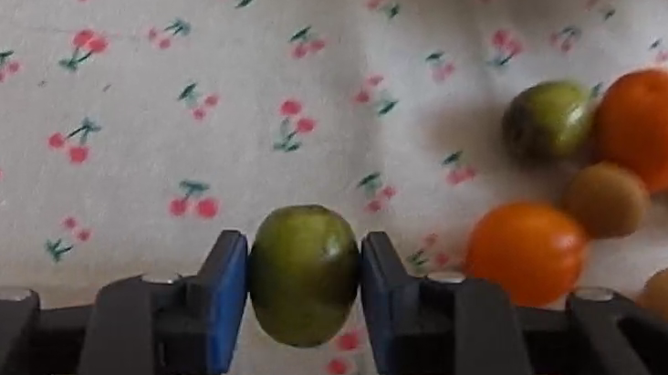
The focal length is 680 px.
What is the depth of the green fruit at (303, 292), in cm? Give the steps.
True span ≈ 3.1 cm
Endpoints: (303, 205), (303, 347)
Span in the image = 347 - 205 = 142 px
Distance from the camera = focal length * true span / span in the image = 680 * 3.1 / 142 = 14.8 cm
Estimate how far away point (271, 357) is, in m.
0.18
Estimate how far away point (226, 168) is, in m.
0.21
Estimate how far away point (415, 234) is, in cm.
20.6
